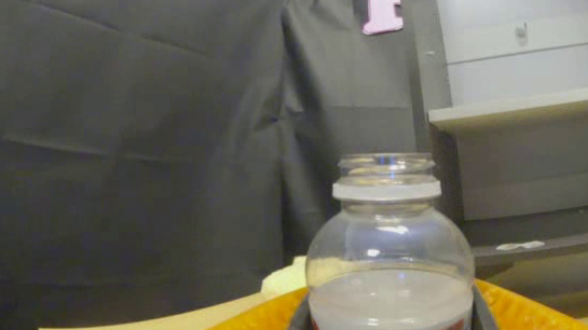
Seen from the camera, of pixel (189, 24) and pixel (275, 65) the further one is pixel (275, 65).
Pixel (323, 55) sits 1300 mm from the camera.
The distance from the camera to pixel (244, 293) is 1094 mm.
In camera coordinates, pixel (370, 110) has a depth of 1164 mm.
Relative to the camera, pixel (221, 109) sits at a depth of 1163 mm.
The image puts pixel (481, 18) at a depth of 621 mm.
